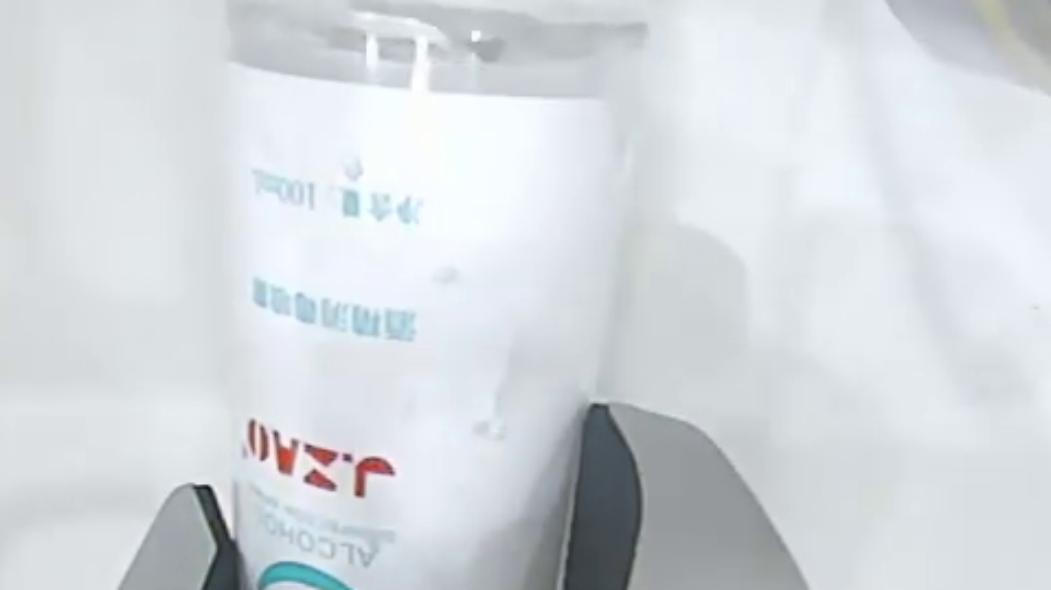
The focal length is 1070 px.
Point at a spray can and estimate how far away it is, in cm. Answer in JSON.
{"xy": [428, 169], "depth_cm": 8.6}
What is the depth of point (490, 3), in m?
0.14
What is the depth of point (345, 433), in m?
0.10
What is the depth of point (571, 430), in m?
0.10
